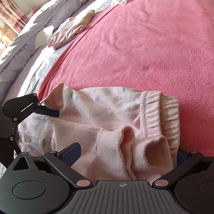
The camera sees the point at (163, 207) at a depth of four centimetres.
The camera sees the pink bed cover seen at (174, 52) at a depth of twenty centimetres.
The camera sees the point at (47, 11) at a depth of seventy-five centimetres.
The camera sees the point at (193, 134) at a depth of fourteen centimetres.
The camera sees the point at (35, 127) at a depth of twenty-six centimetres.
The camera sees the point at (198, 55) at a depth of seventeen centimetres.
